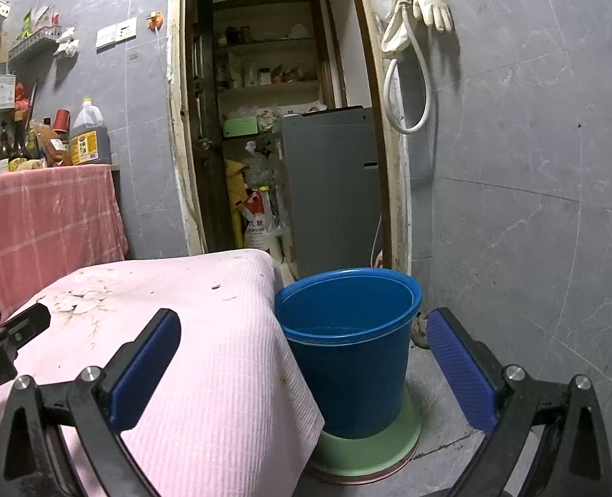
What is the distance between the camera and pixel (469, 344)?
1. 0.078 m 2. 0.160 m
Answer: 1. 0.078 m
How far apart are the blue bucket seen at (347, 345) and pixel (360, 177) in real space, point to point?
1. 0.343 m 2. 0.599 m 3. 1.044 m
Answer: 3. 1.044 m
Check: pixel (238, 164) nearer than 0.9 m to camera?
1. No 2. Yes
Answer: 1. No
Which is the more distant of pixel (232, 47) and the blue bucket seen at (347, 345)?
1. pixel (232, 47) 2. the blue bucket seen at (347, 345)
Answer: 1. pixel (232, 47)
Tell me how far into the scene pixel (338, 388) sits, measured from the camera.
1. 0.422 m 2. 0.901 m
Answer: 1. 0.422 m
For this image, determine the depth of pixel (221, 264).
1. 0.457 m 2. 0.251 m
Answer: 1. 0.457 m
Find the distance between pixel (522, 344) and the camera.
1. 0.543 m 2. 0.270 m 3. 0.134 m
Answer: 1. 0.543 m
